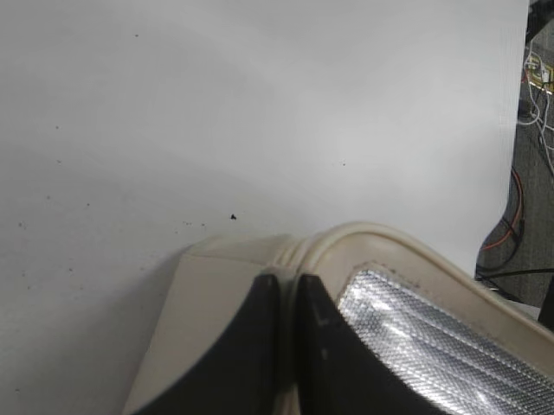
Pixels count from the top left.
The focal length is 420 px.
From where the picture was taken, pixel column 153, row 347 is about 9.1 inches away.
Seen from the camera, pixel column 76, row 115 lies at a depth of 9.6 inches.
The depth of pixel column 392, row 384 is 2.8 inches.
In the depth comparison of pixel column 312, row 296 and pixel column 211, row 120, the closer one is pixel column 312, row 296.
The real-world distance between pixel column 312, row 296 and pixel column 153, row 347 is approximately 6.3 inches.
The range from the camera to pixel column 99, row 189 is 9.5 inches.
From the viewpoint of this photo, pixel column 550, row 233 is 52.5 inches away.
